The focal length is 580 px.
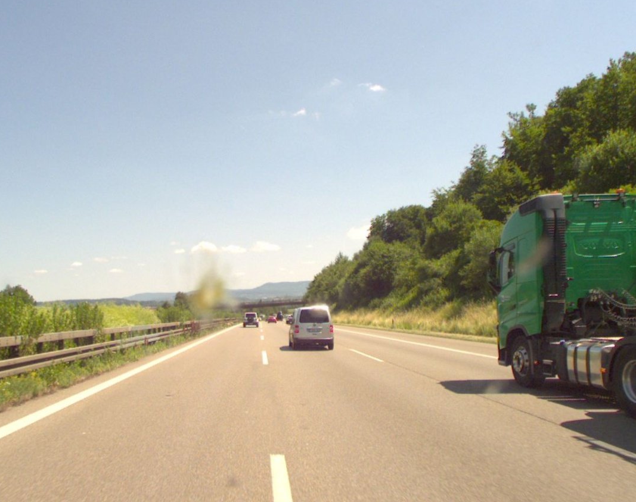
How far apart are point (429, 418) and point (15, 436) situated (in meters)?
5.64

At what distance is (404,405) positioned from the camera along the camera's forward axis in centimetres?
954

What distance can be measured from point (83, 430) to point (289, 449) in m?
2.87

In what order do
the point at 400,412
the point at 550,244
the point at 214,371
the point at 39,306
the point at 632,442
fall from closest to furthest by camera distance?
the point at 632,442 → the point at 400,412 → the point at 550,244 → the point at 39,306 → the point at 214,371

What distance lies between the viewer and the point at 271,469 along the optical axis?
213 inches

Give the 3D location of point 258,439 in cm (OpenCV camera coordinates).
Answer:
(-73, 225, 677)

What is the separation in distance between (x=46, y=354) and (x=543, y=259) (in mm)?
10196

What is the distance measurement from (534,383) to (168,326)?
22.6m

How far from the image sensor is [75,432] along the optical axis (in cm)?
701

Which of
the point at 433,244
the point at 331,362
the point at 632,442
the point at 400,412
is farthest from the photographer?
the point at 433,244

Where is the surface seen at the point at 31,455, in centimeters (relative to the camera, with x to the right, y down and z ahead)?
(-314, 220, 578)

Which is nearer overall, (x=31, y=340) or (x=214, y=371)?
(x=31, y=340)

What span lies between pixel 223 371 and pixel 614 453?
1031 cm

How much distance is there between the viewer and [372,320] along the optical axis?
72.1 meters

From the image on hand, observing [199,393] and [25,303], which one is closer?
[199,393]

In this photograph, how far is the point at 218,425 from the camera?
7584 millimetres

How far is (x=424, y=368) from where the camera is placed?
15684 millimetres

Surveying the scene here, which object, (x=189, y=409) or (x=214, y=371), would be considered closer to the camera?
(x=189, y=409)

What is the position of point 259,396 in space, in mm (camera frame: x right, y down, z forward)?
(-1114, 2637, 10362)

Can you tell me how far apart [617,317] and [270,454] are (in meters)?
7.13

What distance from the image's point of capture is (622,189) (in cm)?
1097

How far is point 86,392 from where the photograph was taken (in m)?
10.8

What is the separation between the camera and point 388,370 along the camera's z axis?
15.3m
